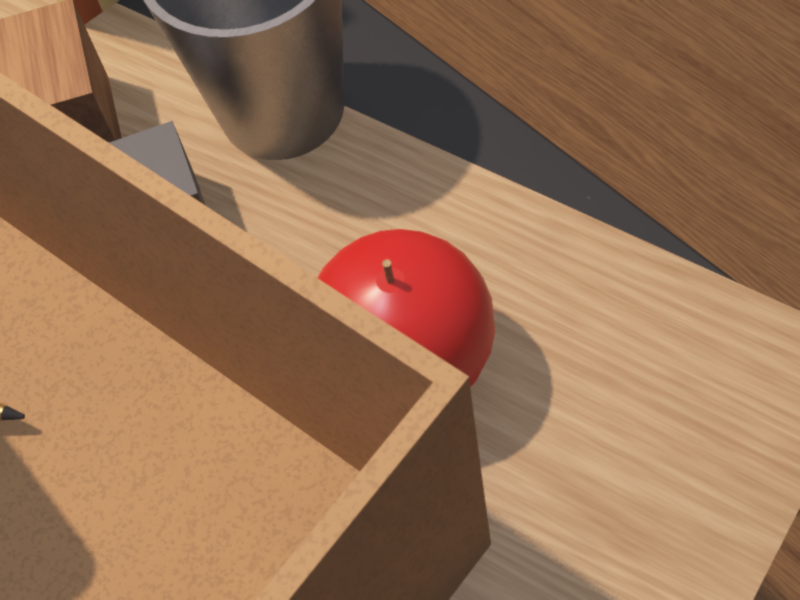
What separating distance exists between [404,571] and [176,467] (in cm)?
11.3

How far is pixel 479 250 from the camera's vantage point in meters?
0.471

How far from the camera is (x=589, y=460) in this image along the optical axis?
429mm

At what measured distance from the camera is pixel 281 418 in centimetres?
44.4

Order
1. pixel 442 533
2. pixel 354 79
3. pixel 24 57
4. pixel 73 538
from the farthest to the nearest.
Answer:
1. pixel 354 79
2. pixel 24 57
3. pixel 73 538
4. pixel 442 533

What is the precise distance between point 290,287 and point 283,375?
0.247ft

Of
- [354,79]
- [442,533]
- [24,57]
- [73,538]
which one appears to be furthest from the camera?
[354,79]

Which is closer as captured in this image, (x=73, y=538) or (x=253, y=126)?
(x=73, y=538)

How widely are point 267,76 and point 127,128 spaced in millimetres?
90

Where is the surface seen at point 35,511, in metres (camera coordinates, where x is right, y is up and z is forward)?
(-0.118, -0.068, 0.437)

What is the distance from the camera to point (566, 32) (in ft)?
4.692

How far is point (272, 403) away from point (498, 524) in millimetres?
83

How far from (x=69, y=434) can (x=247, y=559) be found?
0.077 m

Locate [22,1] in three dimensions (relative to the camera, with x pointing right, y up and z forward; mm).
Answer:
(-154, 121, 550)

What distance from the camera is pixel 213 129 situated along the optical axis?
50.8 centimetres

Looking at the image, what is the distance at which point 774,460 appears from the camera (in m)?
0.423

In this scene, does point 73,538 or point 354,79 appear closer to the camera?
point 73,538

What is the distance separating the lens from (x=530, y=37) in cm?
143.2

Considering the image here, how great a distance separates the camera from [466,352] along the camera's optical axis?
0.408m

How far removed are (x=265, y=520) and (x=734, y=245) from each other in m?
0.938

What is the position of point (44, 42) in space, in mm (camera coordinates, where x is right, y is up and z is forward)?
(-126, 91, 478)

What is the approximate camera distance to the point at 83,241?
438 millimetres

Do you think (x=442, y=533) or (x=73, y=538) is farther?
(x=73, y=538)
